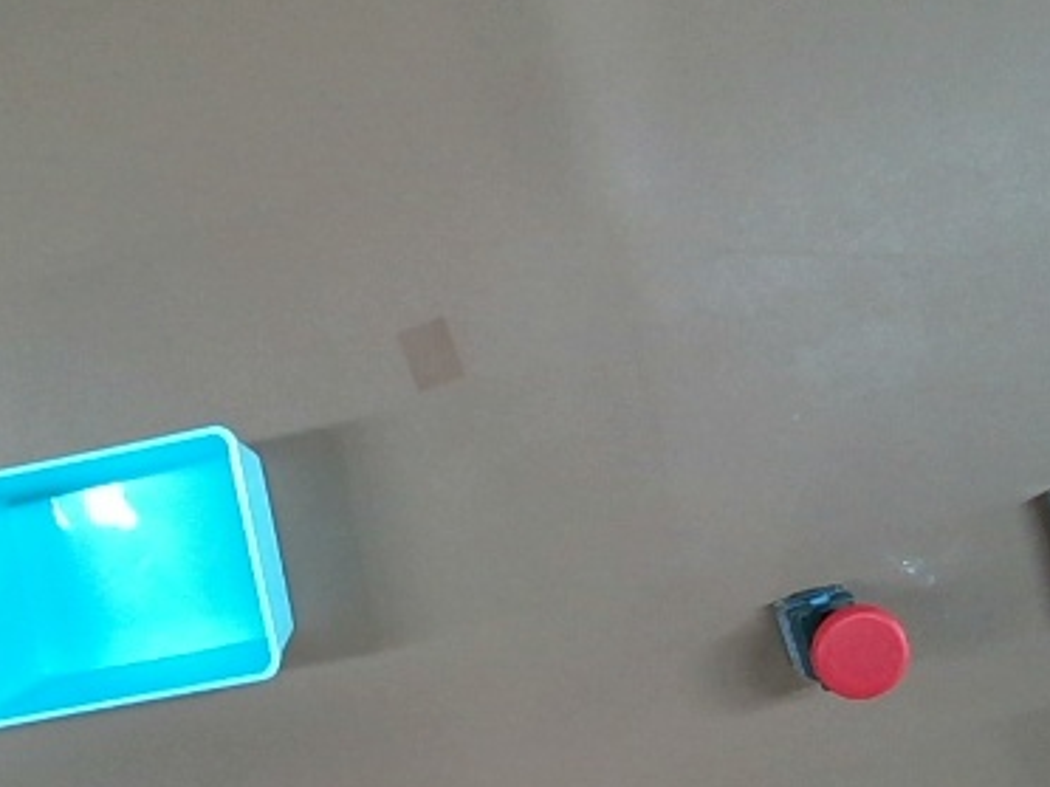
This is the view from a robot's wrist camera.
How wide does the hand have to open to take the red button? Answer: Roughly 0.039 m.
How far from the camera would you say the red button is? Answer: The depth is 0.436 m.
